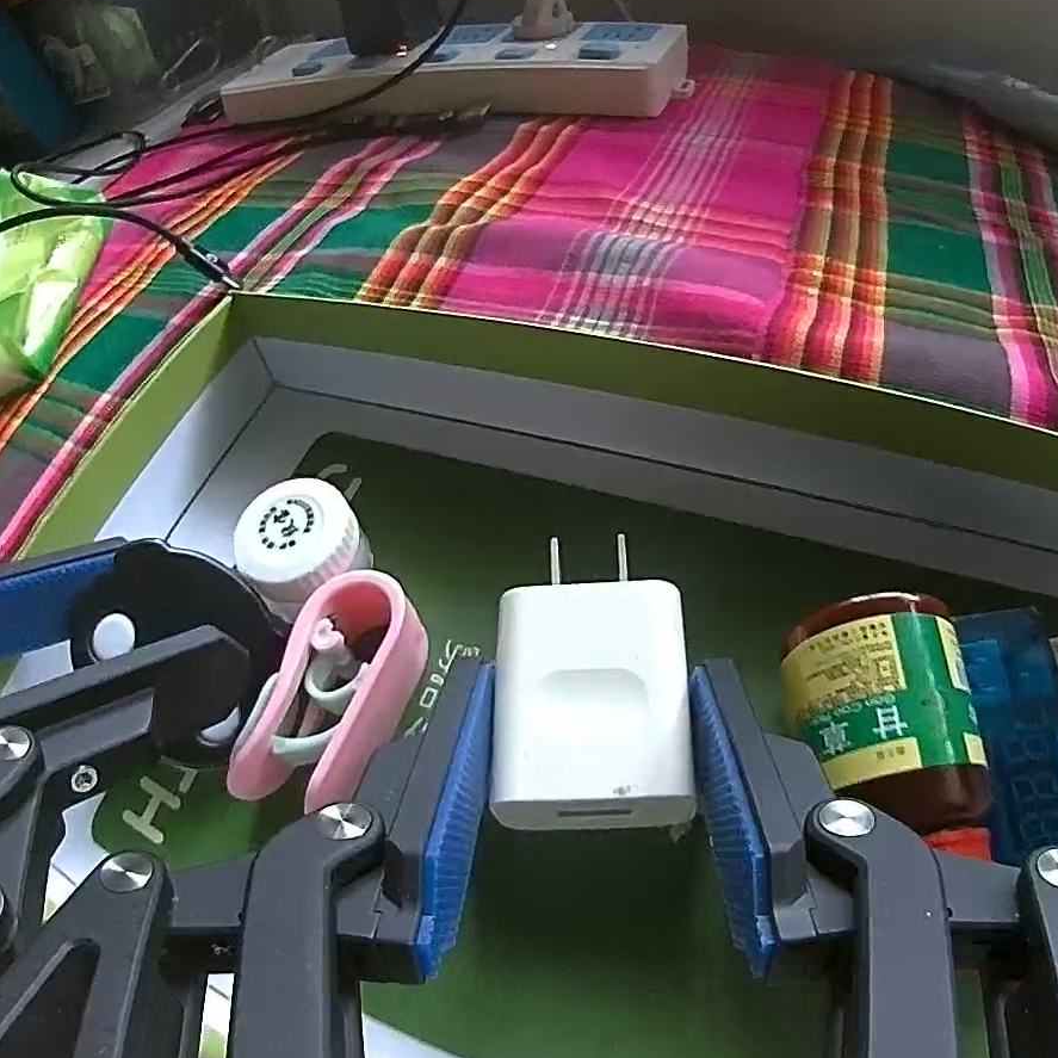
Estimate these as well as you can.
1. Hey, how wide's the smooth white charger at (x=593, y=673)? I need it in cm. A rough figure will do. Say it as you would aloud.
three centimetres
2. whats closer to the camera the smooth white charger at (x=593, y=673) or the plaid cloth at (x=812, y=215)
the smooth white charger
